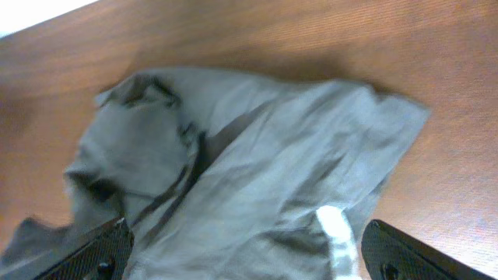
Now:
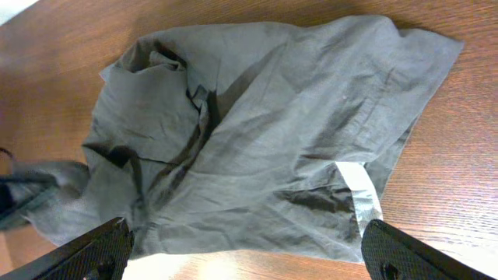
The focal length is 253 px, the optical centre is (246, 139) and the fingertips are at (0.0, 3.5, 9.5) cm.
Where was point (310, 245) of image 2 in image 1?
out of view
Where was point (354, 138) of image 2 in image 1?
[334, 189]
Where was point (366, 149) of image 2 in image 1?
[344, 200]
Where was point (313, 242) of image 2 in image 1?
out of view
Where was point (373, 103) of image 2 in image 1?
[352, 158]
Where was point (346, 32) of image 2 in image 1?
[330, 96]
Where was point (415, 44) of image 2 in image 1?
[388, 110]
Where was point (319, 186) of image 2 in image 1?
[299, 228]
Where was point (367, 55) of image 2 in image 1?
[347, 118]
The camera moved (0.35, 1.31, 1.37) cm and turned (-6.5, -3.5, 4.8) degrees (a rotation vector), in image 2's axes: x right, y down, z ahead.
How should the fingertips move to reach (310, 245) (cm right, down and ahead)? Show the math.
In image 1: out of view, so can't triangulate
Depth: about 27.7 cm
Right of the camera = (x - centre x) * depth / focal length = (310 - 246) * 27.7 / 253 = 7.0 cm
Down from the camera = (y - centre y) * depth / focal length = (245 - 139) * 27.7 / 253 = 11.6 cm
Offset = (right, down, depth) - fingertips = (7.0, 11.6, 27.7) - (0.0, 3.5, 9.5) = (7.0, 8.1, 18.2) cm
Between the fingers? no
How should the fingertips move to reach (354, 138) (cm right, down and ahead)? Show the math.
In image 1: (334, 189)
Lens distortion: small
Corrected for the turn = (334, 189) rotated by (6.5, 3.5, -4.8) degrees = (353, 152)
Shift in y = 152 - 138 = 14 px
Pixels from centre = 152 - 139 = 13 px
Depth = (focal length * move down - pixels from centre * move ahead) / shift = (253 * 1.31 - 13 * 1.37) / 14 = (331.43 - 17.81) / 14 = 313.62 / 14 = 22.4 cm
Right of the camera = (x - centre x) * depth / focal length = (354 - 246) * 22.4 / 253 = 9.6 cm
Down from the camera = (y - centre y) * depth / focal length = (138 - 139) * 22.4 / 253 = -0.1 cm
Offset = (right, down, depth) - fingertips = (9.6, -0.1, 22.4) - (0.0, 3.5, 9.5) = (9.6, -3.6, 12.9) cm
Between the fingers? no
